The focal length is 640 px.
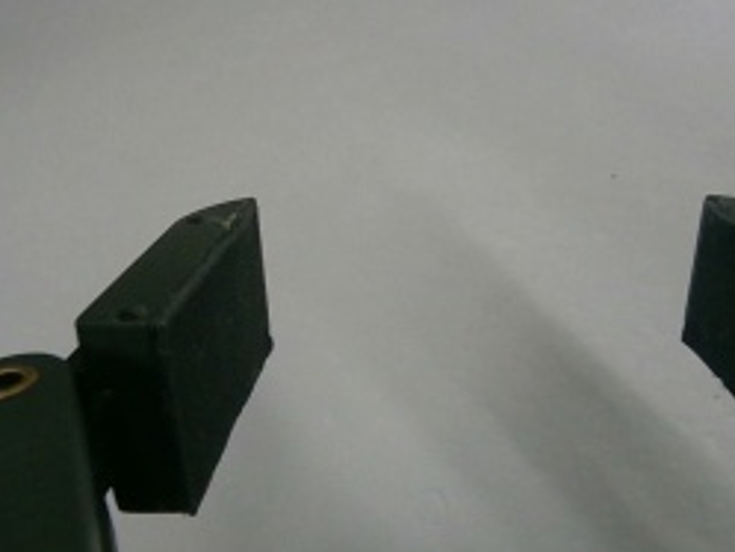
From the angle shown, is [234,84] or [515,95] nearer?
[515,95]

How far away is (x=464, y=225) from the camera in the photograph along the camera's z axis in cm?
16.0

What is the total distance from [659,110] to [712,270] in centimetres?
8.5

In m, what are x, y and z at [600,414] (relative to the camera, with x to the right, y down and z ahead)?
(0.049, 0.029, 0.131)

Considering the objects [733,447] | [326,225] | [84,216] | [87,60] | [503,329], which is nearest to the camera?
[733,447]

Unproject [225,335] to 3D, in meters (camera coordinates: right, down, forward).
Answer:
(-0.019, 0.008, 0.088)

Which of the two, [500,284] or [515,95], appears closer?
[500,284]

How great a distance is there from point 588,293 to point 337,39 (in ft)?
0.373

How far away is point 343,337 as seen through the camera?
0.505 ft

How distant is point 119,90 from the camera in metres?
0.212

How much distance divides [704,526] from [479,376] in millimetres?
52

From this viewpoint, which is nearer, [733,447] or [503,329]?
[733,447]

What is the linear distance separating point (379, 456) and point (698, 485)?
64 mm

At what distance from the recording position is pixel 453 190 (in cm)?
16.5

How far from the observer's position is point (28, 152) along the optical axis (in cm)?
20.8

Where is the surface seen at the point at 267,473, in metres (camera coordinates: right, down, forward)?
(-0.021, 0.043, 0.143)

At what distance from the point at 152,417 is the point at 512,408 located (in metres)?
0.084

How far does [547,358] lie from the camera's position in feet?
0.458

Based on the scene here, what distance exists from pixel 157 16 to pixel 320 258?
120mm

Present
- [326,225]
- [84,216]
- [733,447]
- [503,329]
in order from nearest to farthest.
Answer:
[733,447] → [503,329] → [326,225] → [84,216]

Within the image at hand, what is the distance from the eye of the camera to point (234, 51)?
0.208m

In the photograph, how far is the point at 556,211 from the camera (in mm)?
155

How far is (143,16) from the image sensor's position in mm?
227
